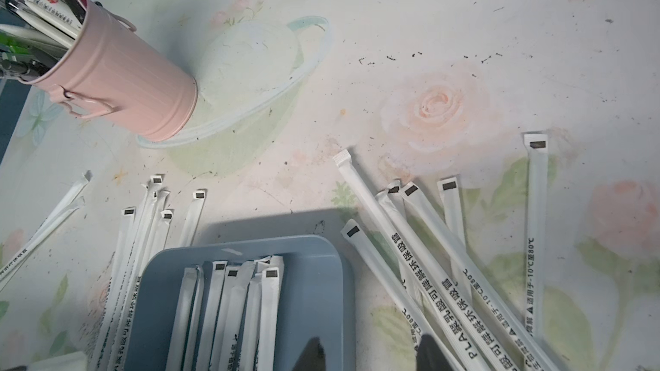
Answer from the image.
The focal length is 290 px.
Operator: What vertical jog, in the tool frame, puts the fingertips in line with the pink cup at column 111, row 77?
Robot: up: 1.9 inches
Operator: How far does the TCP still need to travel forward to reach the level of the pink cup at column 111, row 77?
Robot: 9.1 inches
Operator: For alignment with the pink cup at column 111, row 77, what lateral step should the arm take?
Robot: left: 9.8 inches
